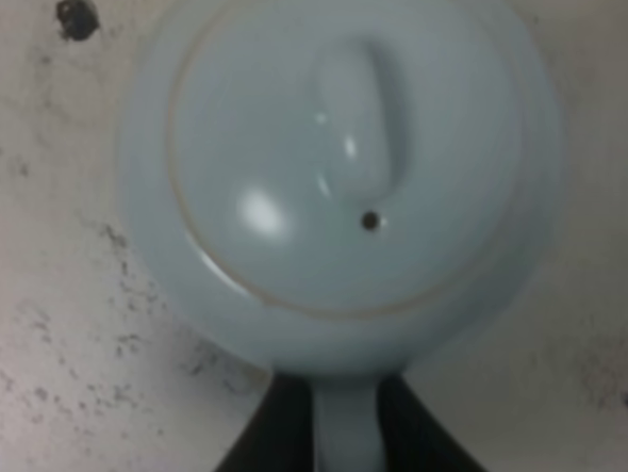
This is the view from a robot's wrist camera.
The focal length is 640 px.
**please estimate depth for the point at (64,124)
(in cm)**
15.5 centimeters

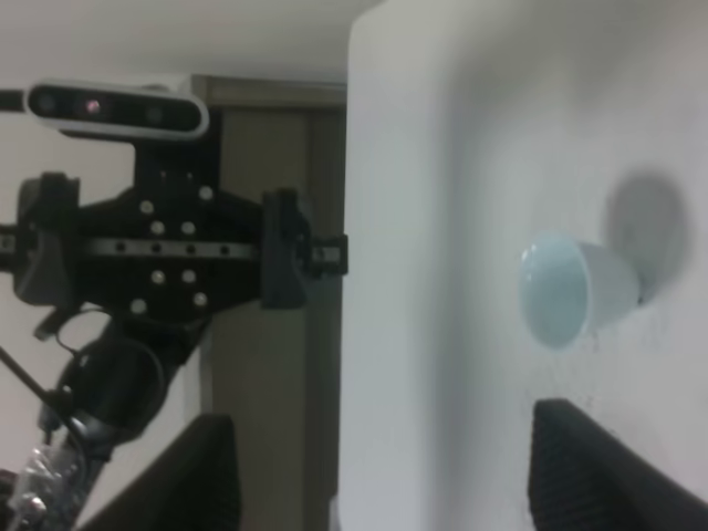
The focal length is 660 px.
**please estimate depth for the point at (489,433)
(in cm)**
45.6 centimeters

